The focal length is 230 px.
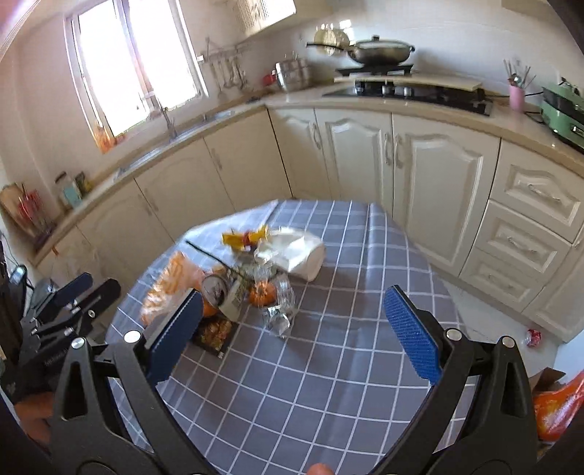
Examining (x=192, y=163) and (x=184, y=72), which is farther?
(x=184, y=72)

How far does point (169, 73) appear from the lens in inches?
50.00

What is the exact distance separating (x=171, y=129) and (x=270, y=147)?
720 mm

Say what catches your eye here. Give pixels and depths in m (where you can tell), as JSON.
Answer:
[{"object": "yellow wrapper", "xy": [245, 238], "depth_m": 0.359}, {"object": "orange-and-white plastic bag", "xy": [172, 281], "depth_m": 0.263}, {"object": "can", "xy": [219, 289], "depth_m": 0.289}, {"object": "orange bag", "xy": [558, 406]}, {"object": "crumpled white bag", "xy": [296, 252], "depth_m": 0.293}, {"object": "grey checked tablecloth", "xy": [347, 329], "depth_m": 0.234}]

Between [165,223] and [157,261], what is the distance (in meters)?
0.824

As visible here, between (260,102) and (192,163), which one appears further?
(260,102)

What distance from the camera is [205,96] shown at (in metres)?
1.464

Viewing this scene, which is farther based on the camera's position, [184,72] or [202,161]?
[184,72]

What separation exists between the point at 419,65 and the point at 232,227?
1.250m

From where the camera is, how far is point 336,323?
24.4cm

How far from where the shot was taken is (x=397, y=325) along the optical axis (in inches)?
3.68

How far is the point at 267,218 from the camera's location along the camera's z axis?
43.3cm

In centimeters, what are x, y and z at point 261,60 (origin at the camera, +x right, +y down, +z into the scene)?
(-27.7, -142.0, 153.6)

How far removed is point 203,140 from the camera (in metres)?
1.085

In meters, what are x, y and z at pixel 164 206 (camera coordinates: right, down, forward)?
(-0.704, -0.104, 1.081)

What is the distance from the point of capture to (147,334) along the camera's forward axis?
0.067 m

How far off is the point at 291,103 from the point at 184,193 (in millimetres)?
748

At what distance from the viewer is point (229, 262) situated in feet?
1.205
